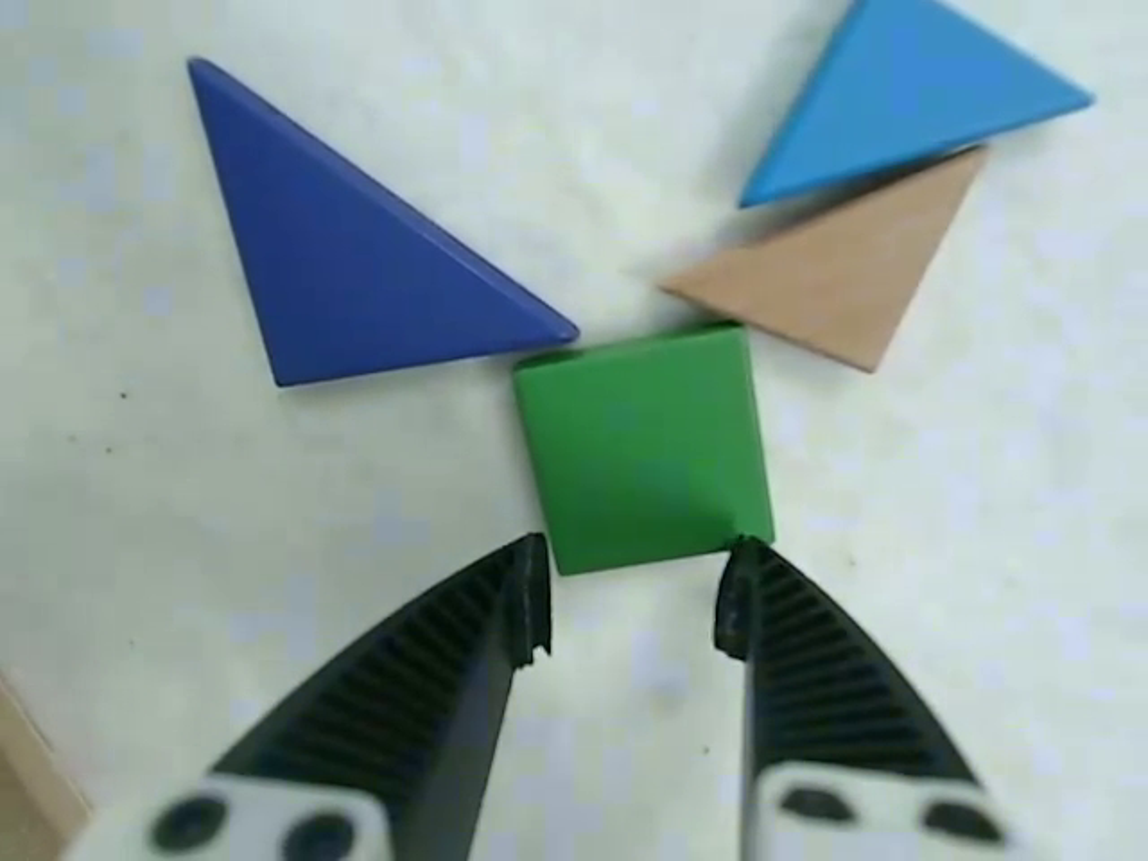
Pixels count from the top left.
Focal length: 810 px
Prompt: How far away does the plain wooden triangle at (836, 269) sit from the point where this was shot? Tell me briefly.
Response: 11.3 cm from the camera.

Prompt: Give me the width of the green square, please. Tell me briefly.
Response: Roughly 3.5 cm.

